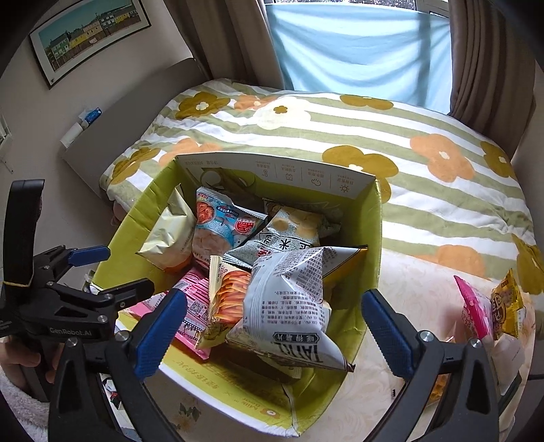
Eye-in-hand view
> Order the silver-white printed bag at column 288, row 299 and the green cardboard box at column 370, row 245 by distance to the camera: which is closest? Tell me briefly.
The nearer one is the silver-white printed bag.
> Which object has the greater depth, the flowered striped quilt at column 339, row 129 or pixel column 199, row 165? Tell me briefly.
The flowered striped quilt at column 339, row 129 is farther.
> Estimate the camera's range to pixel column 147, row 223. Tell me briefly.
It's roughly 11.1 inches from the lens.
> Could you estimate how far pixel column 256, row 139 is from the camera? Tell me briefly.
Around 31.4 inches.
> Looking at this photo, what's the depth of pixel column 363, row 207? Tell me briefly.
Close to 8.2 inches.
